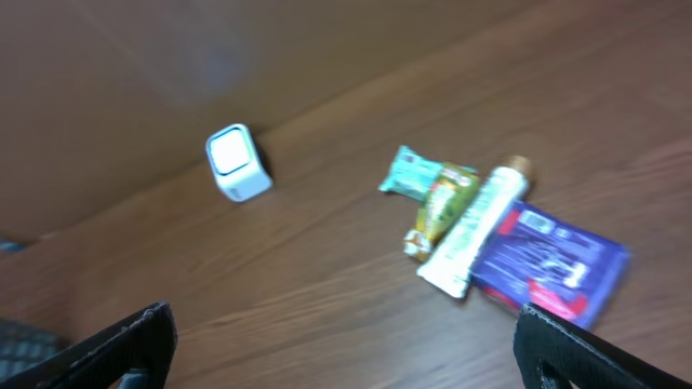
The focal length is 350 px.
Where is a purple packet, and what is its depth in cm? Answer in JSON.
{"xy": [548, 265], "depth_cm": 39.0}
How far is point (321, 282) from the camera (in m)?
0.552
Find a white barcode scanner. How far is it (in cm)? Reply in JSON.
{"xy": [243, 179], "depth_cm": 65.8}
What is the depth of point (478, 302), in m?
0.455
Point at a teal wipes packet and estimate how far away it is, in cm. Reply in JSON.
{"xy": [414, 171], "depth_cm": 55.8}
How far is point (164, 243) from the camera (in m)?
0.727
